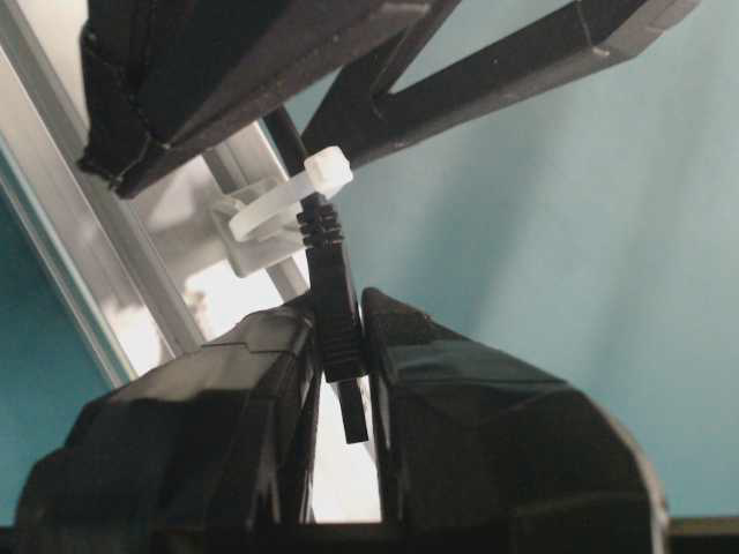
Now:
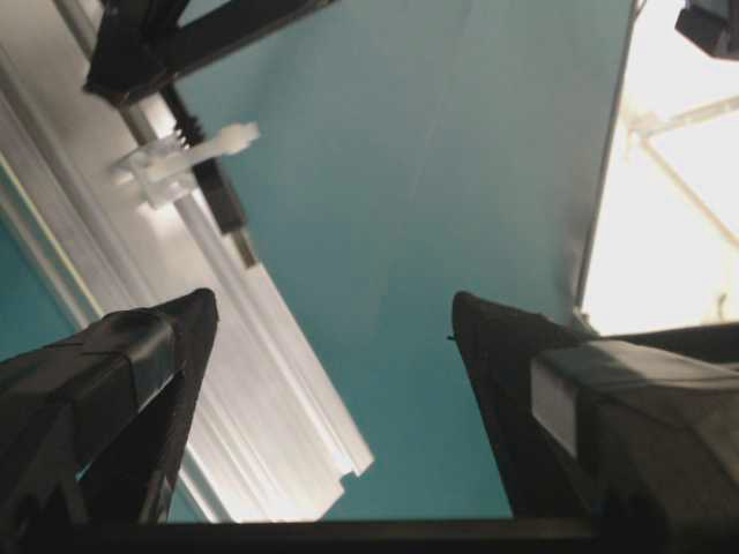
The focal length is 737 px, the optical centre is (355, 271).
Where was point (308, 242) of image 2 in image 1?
out of view
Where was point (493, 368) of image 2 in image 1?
on the gripper
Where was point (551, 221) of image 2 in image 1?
out of view
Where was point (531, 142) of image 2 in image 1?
out of view
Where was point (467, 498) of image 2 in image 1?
out of view
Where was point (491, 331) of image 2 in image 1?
on the gripper
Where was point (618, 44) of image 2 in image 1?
out of view
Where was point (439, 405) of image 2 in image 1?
out of view
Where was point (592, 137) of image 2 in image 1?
out of view
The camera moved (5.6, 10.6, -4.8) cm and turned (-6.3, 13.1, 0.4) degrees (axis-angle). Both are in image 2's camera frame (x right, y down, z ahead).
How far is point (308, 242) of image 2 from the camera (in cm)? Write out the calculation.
Same point in image 1: out of view, so can't triangulate
Depth by eye: about 31.2 cm
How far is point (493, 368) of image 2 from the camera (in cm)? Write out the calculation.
Same point in image 1: it moves with the camera, so can't triangulate
Depth by eye: about 13.9 cm
